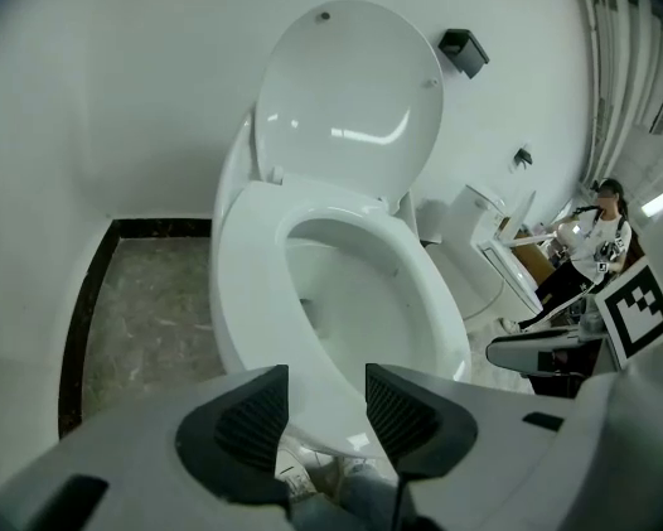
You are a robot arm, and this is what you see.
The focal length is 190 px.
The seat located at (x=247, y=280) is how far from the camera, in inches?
The depth is 6.9 in.
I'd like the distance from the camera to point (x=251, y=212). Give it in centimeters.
That's 23.4 cm.
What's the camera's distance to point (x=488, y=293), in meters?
0.773 m or so.
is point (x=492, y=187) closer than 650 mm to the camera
No
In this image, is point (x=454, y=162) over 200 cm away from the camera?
No
